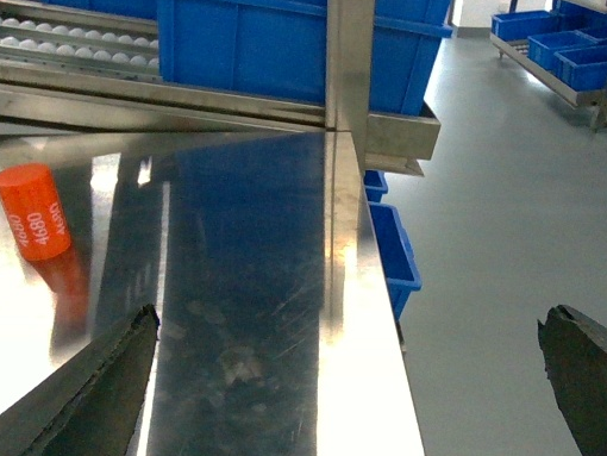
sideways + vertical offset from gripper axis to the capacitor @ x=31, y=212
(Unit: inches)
10.3 in to the left / 5.7 in down.
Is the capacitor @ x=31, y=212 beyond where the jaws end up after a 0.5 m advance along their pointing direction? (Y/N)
N.
